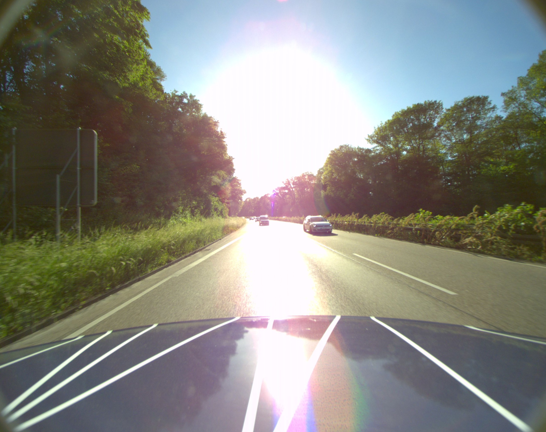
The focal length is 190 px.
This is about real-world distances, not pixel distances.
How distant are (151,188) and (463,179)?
203 ft

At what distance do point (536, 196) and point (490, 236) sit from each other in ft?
93.9

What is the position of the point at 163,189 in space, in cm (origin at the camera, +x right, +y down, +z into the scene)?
(-847, -202, 1503)

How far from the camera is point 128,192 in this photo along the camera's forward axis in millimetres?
11505

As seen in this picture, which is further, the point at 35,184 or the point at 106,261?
the point at 35,184

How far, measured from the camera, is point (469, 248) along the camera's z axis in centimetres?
690

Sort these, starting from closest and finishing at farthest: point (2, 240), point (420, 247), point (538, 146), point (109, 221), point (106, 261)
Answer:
point (106, 261)
point (2, 240)
point (109, 221)
point (420, 247)
point (538, 146)

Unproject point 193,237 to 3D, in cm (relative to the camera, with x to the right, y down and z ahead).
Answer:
(-395, 106, 964)

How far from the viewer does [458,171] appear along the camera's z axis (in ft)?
137

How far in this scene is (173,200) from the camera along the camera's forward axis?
52.6 feet

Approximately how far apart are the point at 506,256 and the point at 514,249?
496mm

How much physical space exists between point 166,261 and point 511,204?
3895 cm

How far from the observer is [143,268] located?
5.73 m

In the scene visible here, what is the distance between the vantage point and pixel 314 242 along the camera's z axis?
1194cm

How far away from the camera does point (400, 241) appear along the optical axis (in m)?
10.9

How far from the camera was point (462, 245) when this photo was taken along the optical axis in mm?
7460

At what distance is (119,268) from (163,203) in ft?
36.4

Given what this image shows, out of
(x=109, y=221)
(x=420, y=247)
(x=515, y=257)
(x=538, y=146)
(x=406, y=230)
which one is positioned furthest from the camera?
(x=538, y=146)

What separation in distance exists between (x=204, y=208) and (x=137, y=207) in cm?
1325

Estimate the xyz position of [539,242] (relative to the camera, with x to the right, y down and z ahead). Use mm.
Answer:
(7881, 786, 5765)

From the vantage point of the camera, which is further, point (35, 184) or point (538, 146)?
point (538, 146)

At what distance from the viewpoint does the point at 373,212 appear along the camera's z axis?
48610 millimetres

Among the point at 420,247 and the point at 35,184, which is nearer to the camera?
the point at 35,184
